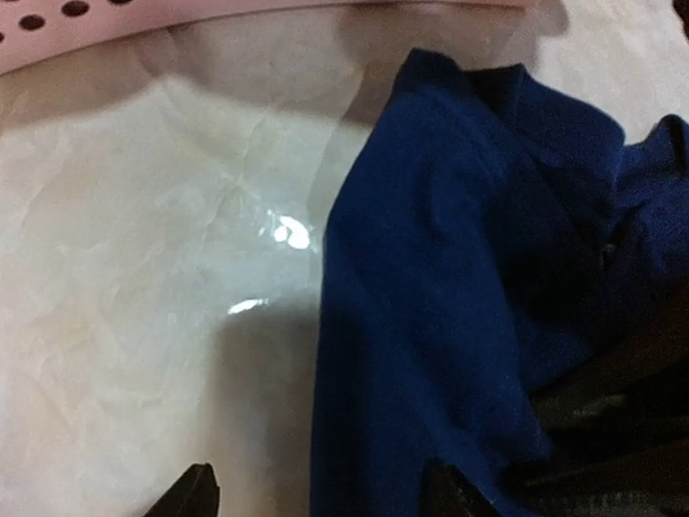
The distance from the surface at (264, 30) to the surface at (431, 413) is 13 cm.
Along the camera's viewing axis, the surface at (46, 334) is 10 cm out.
In terms of distance to the camera, between the surface at (515, 480) and the surface at (234, 148) the larger belongs to the surface at (234, 148).
The surface at (431, 413) sits 11 cm from the camera.
